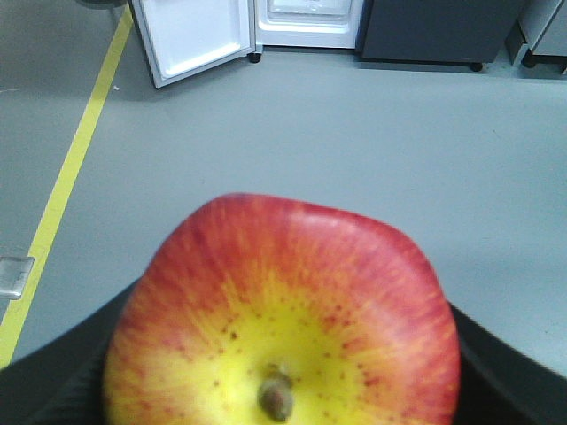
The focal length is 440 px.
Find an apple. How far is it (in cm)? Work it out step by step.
Position in the image: (292, 312)
Opposite edges: (124, 309), (449, 309)
Size in the image = 449 - 124 = 325 px
Actual size ≈ 6.6 cm
Distance = focal length * actual size / size in the image = 440 * 6.6 / 325 = 8.9 cm
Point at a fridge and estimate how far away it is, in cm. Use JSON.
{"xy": [190, 35], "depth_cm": 138.3}
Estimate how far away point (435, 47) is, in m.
1.527
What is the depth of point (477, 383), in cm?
8.0
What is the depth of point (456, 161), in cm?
137.5
